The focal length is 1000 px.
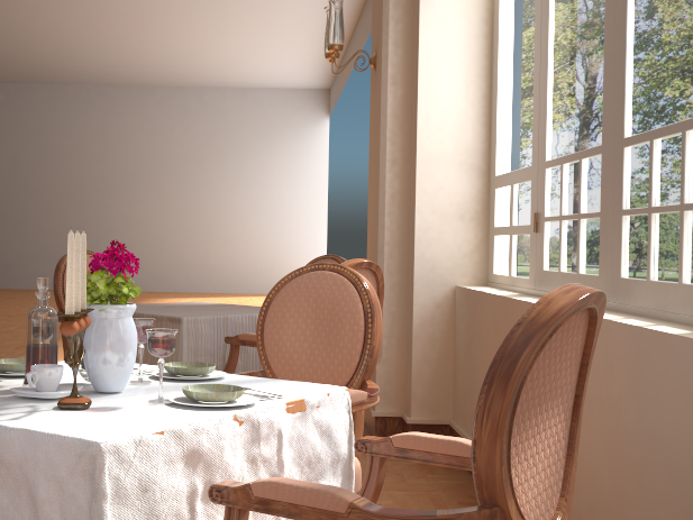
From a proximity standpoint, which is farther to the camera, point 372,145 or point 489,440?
point 372,145

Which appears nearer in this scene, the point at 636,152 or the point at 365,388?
the point at 365,388

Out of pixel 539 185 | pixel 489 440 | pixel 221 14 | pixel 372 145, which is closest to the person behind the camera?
pixel 489 440

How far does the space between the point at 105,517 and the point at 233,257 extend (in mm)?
17859

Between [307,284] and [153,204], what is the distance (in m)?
16.7

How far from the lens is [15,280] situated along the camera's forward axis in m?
18.9

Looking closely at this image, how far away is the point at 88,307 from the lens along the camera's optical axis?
1.92 m

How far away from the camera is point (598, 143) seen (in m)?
3.29

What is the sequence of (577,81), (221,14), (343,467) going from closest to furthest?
(343,467) → (577,81) → (221,14)

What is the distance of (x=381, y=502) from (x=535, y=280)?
41.3 inches

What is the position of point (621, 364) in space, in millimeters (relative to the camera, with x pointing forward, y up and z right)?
(2583, -263, 690)

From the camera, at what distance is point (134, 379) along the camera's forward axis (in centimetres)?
216

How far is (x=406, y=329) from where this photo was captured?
4980mm

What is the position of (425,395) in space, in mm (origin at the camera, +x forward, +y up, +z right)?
(4805, -648, 371)

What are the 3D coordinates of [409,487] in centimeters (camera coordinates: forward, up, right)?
(409, -93, 25)

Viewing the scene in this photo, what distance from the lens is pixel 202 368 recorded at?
217 centimetres

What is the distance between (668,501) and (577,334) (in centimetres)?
86

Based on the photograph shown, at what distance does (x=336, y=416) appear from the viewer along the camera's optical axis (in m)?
2.09

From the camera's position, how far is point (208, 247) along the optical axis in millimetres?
19187

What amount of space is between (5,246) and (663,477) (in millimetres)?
18141

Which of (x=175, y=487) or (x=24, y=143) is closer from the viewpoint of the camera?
(x=175, y=487)

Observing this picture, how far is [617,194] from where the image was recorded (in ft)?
10.1

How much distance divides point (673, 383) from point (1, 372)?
1.49 m
